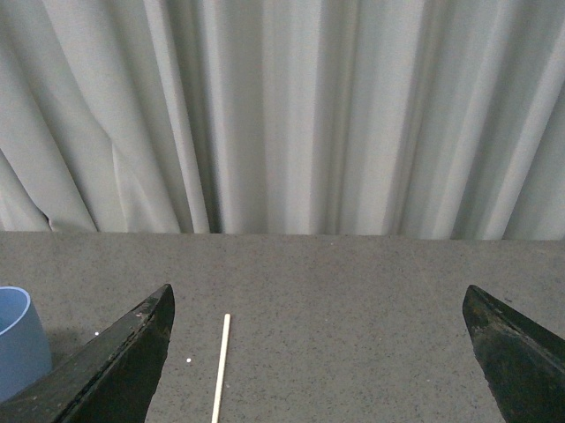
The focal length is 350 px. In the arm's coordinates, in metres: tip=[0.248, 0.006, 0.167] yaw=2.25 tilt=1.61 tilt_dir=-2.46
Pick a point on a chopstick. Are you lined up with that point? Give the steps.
Chopstick: at (220, 367)
Going straight down, the gripper lands: below the image
Gap right in the image ~ -0.086 m
Gap up in the image ~ 0.194 m
Image right, in the arm's axes = (cos(yaw), sin(yaw)) = (cos(2.25), sin(2.25)) = (-0.628, 0.778)
Image up, in the arm's axes = (-sin(yaw), cos(yaw)) = (-0.778, -0.628)
Move = gap right * image right + gap up * image up = -0.086 * (-0.628, 0.778) + 0.194 * (-0.778, -0.628) = (-0.097, -0.189) m
Target = tip + move = (0.248, 0.006) + (-0.097, -0.189) = (0.151, -0.183) m
Length of the move = sqrt((-0.097)**2 + (-0.189)**2) = 0.212 m
Lined up (within 0.02 m)? 0.212 >= 0.02, so no
